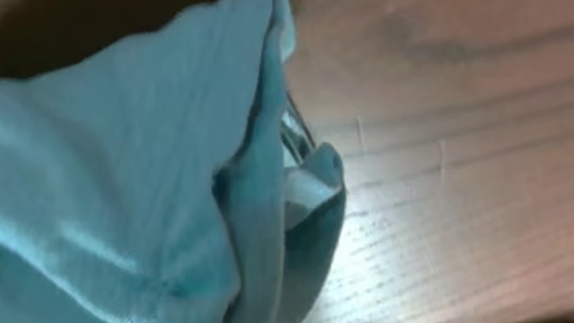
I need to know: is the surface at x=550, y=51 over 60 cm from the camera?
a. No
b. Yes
a. No

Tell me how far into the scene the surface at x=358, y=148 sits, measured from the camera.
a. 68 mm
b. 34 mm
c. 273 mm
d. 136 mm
c. 273 mm

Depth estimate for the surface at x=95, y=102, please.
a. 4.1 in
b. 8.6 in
b. 8.6 in

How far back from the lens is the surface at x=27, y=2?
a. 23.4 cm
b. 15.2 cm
a. 23.4 cm

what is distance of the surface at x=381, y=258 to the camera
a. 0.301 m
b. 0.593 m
a. 0.301 m

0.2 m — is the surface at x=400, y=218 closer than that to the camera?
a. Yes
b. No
b. No

